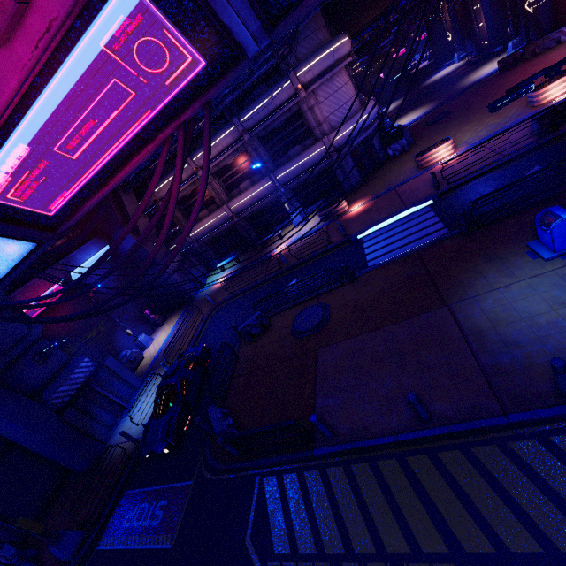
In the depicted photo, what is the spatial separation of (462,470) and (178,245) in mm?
7742

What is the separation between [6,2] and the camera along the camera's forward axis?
7.64ft

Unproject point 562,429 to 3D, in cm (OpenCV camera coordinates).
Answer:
(575, 302, 583)

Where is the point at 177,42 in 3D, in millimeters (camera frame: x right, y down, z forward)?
(-1171, -2661, 3137)

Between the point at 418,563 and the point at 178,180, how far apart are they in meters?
8.46

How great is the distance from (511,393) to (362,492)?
14.1 ft

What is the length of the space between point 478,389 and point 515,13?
36.1 m

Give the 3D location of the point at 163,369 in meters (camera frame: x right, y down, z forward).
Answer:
(-7.79, 5.61, 18.41)

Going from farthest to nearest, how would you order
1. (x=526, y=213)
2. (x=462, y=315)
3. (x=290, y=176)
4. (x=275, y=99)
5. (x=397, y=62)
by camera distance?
1. (x=397, y=62)
2. (x=290, y=176)
3. (x=275, y=99)
4. (x=526, y=213)
5. (x=462, y=315)

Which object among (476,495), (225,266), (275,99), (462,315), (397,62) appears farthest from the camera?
(397,62)

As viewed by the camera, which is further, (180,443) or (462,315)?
(180,443)

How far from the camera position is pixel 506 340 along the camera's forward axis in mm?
7578

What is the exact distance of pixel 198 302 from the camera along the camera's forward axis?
79.5ft

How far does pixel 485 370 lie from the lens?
24.0ft

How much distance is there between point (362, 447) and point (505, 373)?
4.07 metres

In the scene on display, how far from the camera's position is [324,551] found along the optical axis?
6578mm

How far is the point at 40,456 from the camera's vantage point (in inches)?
582

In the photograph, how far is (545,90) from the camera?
1545cm

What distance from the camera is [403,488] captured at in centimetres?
661

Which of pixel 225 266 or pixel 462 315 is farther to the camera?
pixel 225 266

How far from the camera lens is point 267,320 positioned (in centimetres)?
1497

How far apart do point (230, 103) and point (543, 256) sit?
18795 millimetres

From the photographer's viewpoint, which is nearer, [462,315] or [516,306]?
[516,306]
